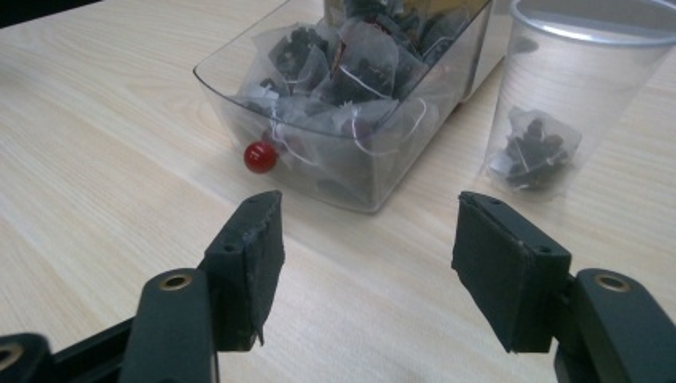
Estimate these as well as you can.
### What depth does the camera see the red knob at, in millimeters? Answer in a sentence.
The depth is 182 millimetres.

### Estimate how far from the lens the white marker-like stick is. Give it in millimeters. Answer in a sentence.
I can't tell, because I don't see any white marker-like stick.

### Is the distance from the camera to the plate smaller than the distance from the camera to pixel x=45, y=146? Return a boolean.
I can't see the plate here.

